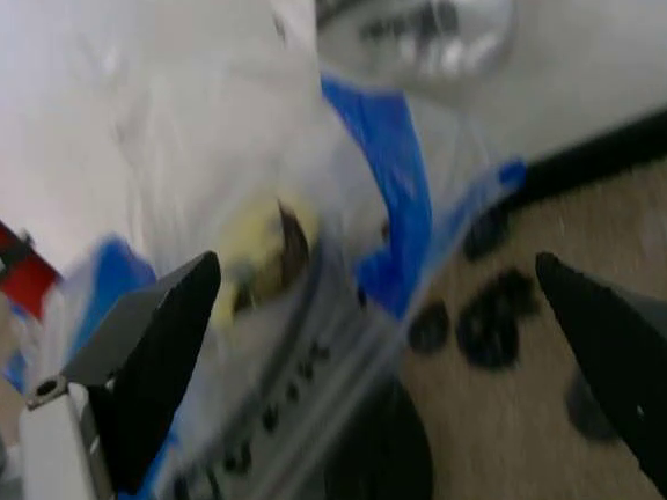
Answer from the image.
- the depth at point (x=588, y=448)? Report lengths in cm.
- 34.6 centimetres or so.
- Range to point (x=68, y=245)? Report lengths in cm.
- Somewhere near 75.6 centimetres.
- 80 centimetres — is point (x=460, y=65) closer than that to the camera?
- yes
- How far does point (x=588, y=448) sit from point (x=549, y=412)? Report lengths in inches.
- Approximately 1.6 inches.
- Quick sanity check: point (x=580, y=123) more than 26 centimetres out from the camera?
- yes
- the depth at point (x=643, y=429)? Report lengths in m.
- That's 0.082 metres.
